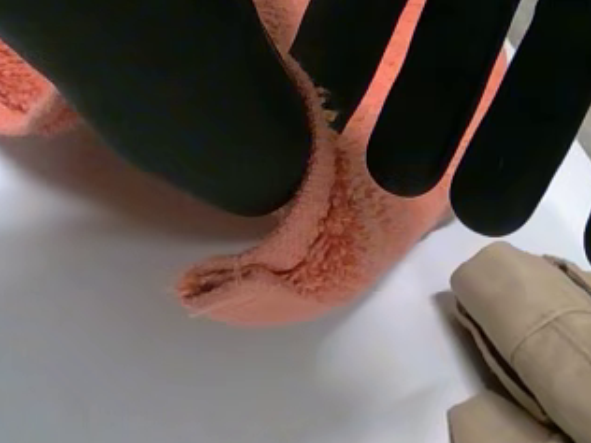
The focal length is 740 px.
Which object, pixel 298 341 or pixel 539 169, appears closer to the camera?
pixel 539 169

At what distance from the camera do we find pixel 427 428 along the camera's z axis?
0.21 m

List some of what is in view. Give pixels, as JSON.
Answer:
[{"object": "towel", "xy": [315, 214]}]

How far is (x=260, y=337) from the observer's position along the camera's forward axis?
192 millimetres

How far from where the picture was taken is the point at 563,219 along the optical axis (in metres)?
0.43

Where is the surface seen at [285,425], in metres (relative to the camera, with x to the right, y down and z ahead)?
(-0.002, 0.050, 0.179)

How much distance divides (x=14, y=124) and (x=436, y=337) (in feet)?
0.46

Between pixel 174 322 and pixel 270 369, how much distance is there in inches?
1.08

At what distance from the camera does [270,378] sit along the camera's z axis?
18.5 cm

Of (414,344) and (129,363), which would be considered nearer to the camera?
(129,363)

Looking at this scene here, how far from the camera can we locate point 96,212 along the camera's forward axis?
7.09 inches

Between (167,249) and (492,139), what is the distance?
92mm

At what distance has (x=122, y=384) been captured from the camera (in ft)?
0.52

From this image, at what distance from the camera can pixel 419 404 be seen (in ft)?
0.70

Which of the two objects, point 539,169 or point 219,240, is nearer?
point 539,169

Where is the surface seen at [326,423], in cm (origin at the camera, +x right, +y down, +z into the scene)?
(0.8, 5.2, 18.8)

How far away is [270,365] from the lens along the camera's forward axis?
7.41 inches

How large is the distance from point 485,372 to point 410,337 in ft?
0.11
